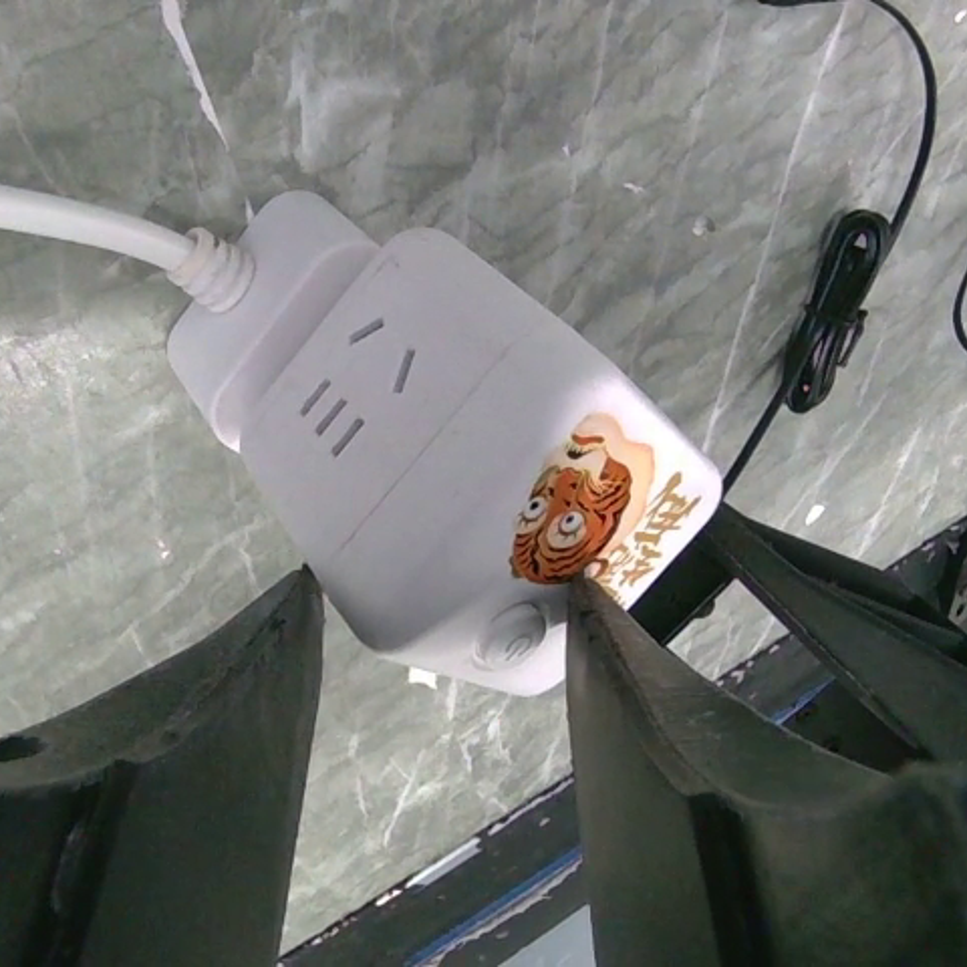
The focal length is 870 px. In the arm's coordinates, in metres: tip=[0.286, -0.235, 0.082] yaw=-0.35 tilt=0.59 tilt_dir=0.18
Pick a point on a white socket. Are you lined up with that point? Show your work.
White socket: at (434, 464)
Spot straight below the gripper: (443, 590)
Error right in the picture: about -0.003 m
Error up in the picture: about 0.030 m
Picture right, in the arm's axes = (cos(yaw), sin(yaw)) = (cos(-0.35), sin(-0.35)) = (0.939, -0.343)
Picture up, in the arm's axes = (-sin(yaw), cos(yaw)) = (0.343, 0.939)
Move = error right * picture right + error up * picture up = -0.003 * (0.939, -0.343) + 0.030 * (0.343, 0.939) = (0.007, 0.029) m
Target = tip + move = (0.286, -0.235) + (0.007, 0.029) = (0.293, -0.206) m
Distance to move = sqrt(0.007^2 + 0.029^2) = 0.030 m
Lined up (within 0.02 m)? 0.030 >= 0.02, so no
